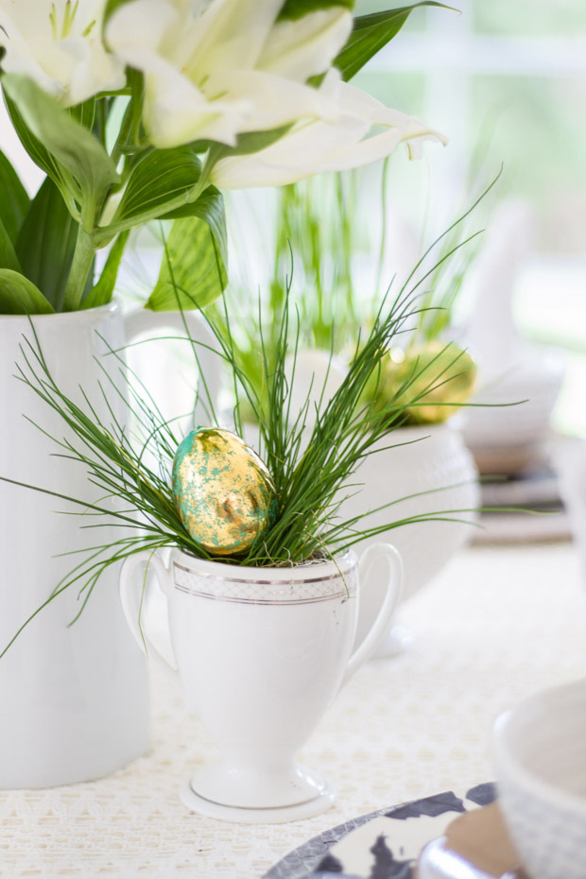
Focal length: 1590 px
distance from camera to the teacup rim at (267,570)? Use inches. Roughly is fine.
around 26 in

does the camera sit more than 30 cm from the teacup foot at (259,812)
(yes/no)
yes

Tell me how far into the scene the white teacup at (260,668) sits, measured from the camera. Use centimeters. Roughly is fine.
around 66 cm

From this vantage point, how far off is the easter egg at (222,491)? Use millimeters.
around 656 mm

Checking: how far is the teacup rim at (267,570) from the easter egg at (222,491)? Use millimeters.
around 37 mm

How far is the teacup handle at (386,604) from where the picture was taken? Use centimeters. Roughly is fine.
around 71 cm

